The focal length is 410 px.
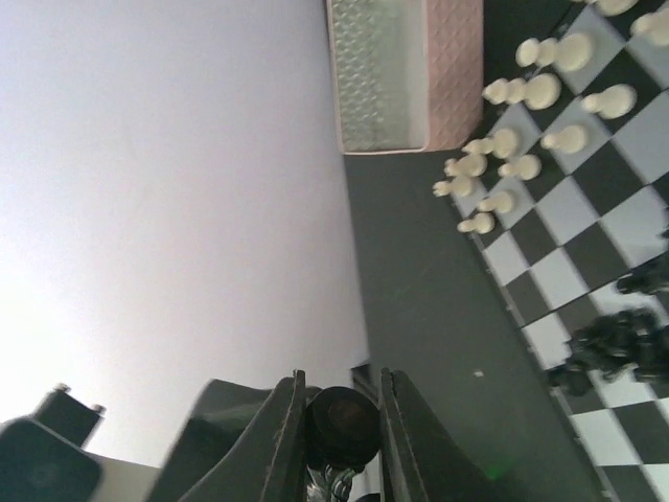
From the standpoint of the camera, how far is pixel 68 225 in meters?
0.537

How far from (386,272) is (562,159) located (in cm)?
29.8

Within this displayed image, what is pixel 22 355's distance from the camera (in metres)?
0.533

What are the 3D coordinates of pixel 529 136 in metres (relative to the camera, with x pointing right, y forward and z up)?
(0.128, 0.261, 0.074)

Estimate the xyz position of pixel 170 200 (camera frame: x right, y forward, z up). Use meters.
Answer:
(-0.226, 0.579, 0.074)

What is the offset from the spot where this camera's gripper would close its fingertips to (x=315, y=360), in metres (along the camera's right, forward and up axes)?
(-0.028, 0.583, -0.146)

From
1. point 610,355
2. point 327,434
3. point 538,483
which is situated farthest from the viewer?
point 538,483

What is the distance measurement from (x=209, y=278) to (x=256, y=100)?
0.898 feet

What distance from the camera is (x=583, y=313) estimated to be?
0.248 metres

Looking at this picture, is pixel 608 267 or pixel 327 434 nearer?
pixel 327 434

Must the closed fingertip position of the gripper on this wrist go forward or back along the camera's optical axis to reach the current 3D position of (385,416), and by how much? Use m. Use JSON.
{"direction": "back", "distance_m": 0.022}

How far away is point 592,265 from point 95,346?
0.591m

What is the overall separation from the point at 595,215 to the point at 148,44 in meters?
0.575

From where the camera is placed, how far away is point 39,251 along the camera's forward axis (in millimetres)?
529

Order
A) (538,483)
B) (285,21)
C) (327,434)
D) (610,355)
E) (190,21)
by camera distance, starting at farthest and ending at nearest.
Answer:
1. (285,21)
2. (190,21)
3. (538,483)
4. (610,355)
5. (327,434)

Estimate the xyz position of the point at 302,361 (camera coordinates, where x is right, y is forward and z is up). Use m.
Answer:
(-0.045, 0.671, -0.179)

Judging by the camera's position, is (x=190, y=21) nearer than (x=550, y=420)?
No

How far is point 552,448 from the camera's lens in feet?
1.019

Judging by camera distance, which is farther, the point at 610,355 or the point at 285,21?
the point at 285,21

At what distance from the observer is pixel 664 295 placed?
0.204 m

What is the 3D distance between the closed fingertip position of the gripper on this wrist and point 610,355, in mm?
201

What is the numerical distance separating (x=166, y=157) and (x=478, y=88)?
431 mm

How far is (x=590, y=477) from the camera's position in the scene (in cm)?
26.6

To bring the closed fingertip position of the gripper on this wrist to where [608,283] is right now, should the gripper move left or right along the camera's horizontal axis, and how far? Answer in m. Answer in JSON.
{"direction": "right", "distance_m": 0.155}

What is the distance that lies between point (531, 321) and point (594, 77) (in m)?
0.160

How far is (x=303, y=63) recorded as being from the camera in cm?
62.8

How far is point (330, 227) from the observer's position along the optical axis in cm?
66.7
